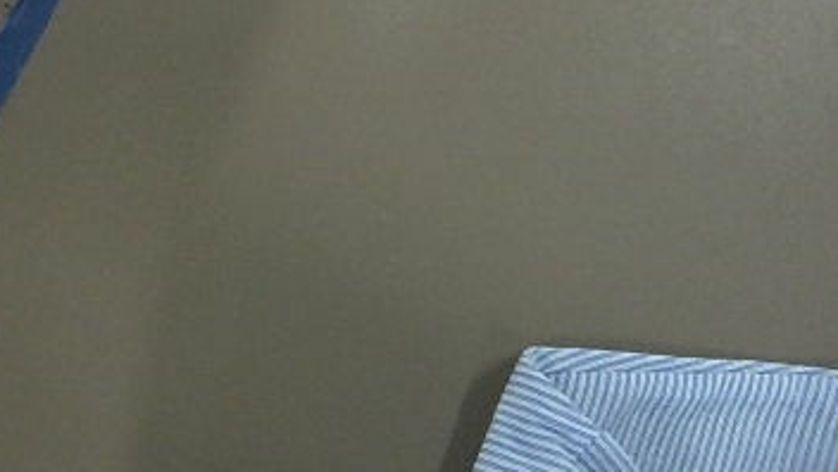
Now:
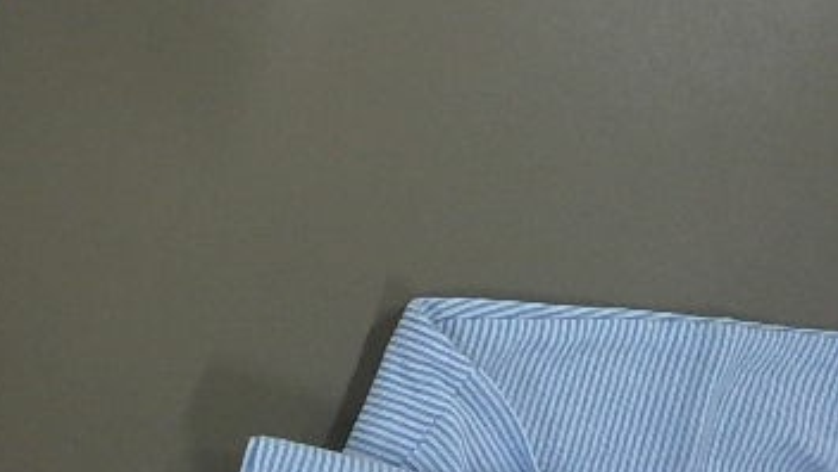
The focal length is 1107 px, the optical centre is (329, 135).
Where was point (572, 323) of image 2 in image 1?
[699, 377]
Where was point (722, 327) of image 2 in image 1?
out of view
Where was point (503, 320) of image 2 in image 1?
[622, 373]
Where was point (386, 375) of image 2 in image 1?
[497, 439]
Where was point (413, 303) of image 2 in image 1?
[524, 355]
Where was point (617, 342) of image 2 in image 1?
[749, 398]
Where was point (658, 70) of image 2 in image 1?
[794, 89]
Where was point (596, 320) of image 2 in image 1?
[725, 373]
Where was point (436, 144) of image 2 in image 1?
[545, 172]
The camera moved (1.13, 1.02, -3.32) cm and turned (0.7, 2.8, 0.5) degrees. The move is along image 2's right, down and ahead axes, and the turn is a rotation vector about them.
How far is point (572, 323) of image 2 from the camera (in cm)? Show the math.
In image 1: (699, 377)
Lens distortion: small
Without the rotation = (699, 377) rotated by (-0.7, -2.8, -0.5) degrees = (643, 385)
Parallax in x = 643 - 572 = 71 px
Pixels from centre = 643 - 329 = 314 px
Depth = (focal length * move right - pixels from centre * move ahead) / parallax = (1107 * 1.13 - 314 * (-3.32)) / 71 = (1250.91 - (-1042.48)) / 71 = 2293.39 / 71 = 32.3 cm
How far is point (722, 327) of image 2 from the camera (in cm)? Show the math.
In image 1: out of view, so can't triangulate
Depth: about 33.4 cm
